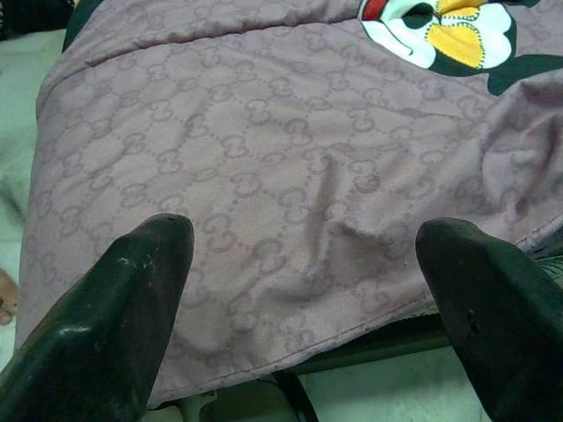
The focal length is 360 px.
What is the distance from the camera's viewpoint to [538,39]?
23.0 cm

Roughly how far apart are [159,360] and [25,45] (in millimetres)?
1142

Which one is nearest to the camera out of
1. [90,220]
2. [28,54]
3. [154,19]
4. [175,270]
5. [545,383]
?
[545,383]

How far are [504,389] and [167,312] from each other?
7.1cm

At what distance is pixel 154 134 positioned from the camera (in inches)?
7.00

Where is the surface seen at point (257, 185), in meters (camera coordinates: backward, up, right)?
(-0.161, 0.011, -0.012)

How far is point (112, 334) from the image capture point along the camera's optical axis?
0.190 feet

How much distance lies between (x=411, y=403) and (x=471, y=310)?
51.3cm

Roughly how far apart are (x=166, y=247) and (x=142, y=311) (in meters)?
0.02

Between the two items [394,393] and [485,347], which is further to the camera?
[394,393]

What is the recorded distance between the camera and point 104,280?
6.2 centimetres

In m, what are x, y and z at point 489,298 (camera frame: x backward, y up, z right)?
(-0.070, -0.017, 0.041)

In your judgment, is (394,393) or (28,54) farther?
(28,54)

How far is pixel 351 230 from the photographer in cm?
14.2

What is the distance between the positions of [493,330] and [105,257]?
0.254ft

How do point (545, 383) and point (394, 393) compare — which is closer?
point (545, 383)

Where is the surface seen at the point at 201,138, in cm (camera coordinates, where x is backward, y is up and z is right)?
(-17.4, 3.5, -4.0)

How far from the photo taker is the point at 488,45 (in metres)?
0.23

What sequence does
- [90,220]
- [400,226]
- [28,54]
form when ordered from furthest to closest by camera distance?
[28,54] > [90,220] > [400,226]

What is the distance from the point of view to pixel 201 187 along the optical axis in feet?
0.53

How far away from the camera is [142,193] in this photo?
162 mm

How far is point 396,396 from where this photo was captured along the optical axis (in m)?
0.51

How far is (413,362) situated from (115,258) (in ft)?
1.82
